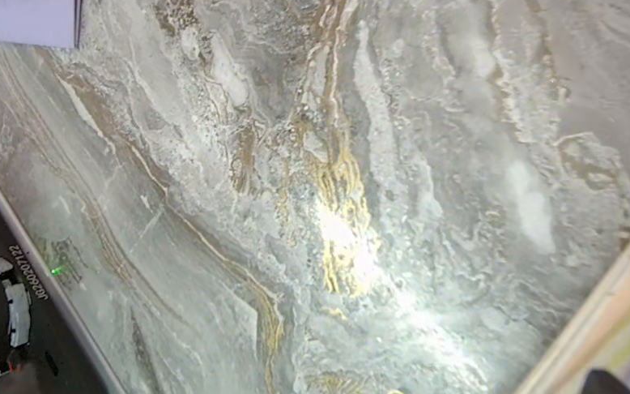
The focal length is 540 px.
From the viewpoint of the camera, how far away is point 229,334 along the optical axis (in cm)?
29.4

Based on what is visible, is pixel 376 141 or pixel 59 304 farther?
pixel 59 304

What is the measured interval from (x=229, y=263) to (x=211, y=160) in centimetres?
5.0

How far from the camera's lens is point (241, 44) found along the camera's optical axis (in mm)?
270

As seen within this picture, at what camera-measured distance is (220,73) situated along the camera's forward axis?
0.28 m

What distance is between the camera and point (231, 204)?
28.4cm

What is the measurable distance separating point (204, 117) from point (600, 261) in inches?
7.50

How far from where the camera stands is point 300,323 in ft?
0.89

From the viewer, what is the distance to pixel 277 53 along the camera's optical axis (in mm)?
261

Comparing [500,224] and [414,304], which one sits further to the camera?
[414,304]

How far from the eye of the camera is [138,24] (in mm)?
303

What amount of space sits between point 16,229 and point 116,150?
0.363ft

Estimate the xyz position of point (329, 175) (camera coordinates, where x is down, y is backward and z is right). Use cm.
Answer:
(-1.1, -25.5, 0.7)

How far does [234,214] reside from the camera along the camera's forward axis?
0.28m

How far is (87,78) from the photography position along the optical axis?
0.33 metres

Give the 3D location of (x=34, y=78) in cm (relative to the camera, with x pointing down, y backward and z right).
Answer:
(-7.5, -35.3, -18.9)

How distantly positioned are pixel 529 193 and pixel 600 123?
0.114ft

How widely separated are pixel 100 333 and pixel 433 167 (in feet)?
0.74

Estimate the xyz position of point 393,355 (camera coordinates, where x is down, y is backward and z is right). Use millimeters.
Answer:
(61, -251, 33)

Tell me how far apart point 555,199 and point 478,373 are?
73mm

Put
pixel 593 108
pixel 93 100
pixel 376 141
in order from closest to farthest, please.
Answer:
pixel 593 108
pixel 376 141
pixel 93 100

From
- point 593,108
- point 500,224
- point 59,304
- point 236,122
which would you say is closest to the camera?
point 593,108

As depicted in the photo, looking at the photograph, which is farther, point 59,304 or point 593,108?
point 59,304
